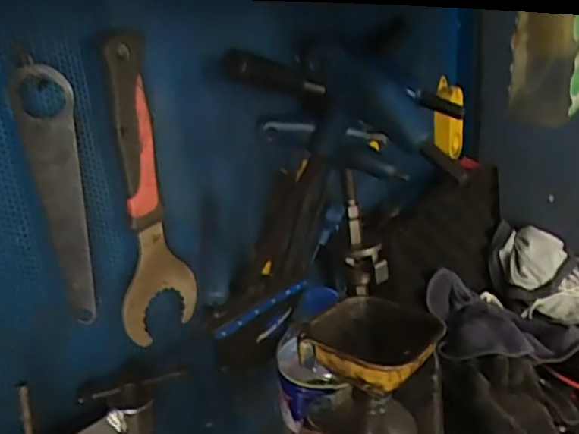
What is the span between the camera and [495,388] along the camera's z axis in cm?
69.9

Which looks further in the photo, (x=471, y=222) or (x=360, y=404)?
(x=471, y=222)

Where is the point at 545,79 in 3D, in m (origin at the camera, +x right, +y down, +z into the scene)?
(0.233, -0.125, 0.542)

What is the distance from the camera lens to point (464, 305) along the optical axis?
0.810 metres

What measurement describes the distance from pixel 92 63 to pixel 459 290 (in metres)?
0.578

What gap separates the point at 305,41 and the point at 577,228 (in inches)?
25.33

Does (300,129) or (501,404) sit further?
(501,404)

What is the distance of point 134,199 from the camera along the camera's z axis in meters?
0.465

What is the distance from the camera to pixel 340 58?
422mm

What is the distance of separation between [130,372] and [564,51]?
460mm

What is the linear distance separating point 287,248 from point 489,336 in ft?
1.070

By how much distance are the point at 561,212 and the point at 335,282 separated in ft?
1.371

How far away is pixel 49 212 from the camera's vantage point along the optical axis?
0.417 metres

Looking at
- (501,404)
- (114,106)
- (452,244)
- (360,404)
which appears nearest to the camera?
(114,106)

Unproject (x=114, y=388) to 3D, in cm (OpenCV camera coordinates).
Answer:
(-14.1, 13.8, 48.1)

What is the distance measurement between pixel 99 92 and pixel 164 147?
91 mm

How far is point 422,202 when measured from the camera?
0.760 metres

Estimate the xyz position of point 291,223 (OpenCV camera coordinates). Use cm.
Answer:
(0.1, 0.6, 57.3)

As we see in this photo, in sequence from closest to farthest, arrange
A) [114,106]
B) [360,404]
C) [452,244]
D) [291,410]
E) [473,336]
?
1. [114,106]
2. [360,404]
3. [291,410]
4. [473,336]
5. [452,244]

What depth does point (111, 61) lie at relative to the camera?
43.0cm

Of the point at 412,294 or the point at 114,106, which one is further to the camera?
the point at 412,294

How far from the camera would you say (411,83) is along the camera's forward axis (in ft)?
1.461

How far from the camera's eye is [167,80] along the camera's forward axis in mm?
494
